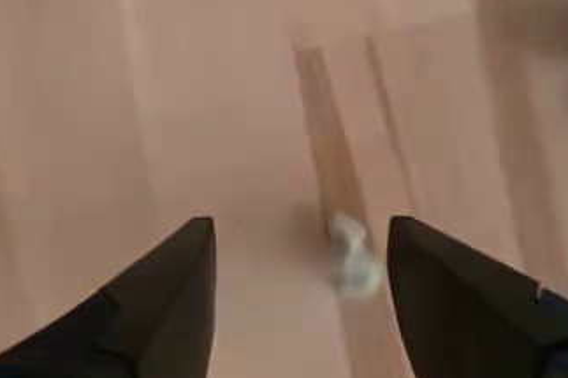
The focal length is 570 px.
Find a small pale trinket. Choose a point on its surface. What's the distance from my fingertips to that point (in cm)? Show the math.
Where the fingertips would meet: at (312, 239), depth ~ 10.9 cm
Small pale trinket: at (350, 254), depth ~ 14.0 cm
Forward = object depth - fingertip depth = 14.0 - 10.9 = 3.1 cm
Right of the fingertips ~ 1.2 cm
Down from the fingertips ~ 0.9 cm
Straight-line distance = sqrt(forward**2 + right**2 + down**2) = sqrt(3.1**2 + 1.2**2 + 0.9**2) = 3.4 cm
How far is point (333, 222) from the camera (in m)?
0.140
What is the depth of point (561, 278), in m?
0.129
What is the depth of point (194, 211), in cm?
14.9
